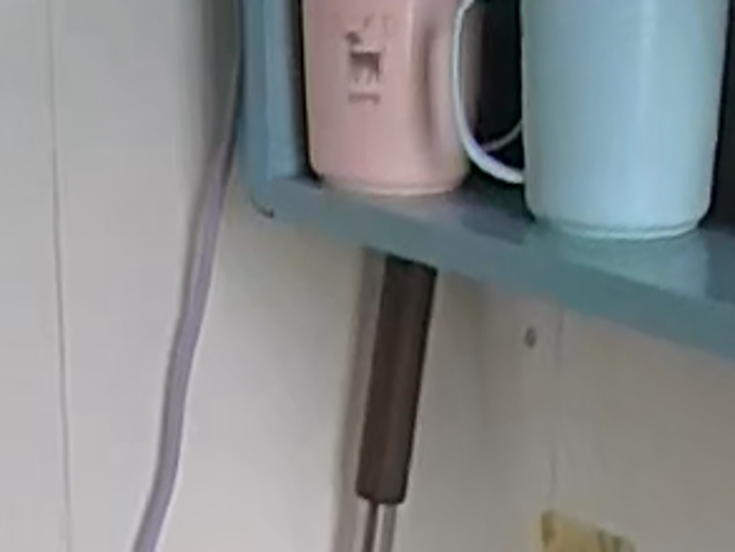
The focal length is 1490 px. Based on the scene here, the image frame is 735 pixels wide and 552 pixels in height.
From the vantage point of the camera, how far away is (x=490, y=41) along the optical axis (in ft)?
1.91

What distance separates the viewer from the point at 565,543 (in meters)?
0.75

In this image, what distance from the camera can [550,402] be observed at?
784 millimetres

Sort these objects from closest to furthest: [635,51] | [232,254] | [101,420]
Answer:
[635,51], [232,254], [101,420]

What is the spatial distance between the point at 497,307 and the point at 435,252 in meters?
0.17

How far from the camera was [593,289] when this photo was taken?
0.54m

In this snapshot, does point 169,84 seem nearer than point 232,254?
No

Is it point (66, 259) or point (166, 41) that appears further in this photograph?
point (66, 259)

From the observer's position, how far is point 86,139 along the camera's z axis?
95.4 centimetres

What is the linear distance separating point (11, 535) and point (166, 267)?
0.35 metres

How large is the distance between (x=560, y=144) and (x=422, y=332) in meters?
0.22

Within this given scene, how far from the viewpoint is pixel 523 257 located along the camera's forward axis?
0.55 m

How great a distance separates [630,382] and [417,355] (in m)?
0.12

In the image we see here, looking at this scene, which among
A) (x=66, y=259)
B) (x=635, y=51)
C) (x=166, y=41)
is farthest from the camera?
(x=66, y=259)

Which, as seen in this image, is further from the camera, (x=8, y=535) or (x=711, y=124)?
(x=8, y=535)

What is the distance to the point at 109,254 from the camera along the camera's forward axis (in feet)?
3.53

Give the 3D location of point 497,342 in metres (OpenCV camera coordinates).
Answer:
(0.067, 0.034, 0.765)

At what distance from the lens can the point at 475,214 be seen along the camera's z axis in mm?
594

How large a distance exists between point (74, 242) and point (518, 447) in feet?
1.32

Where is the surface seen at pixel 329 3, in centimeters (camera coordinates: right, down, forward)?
(-1.5, -10.8, 59.2)

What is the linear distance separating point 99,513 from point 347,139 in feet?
2.40

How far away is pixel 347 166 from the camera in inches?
24.77

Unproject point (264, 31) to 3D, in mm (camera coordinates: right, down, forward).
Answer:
(-45, -107, 657)
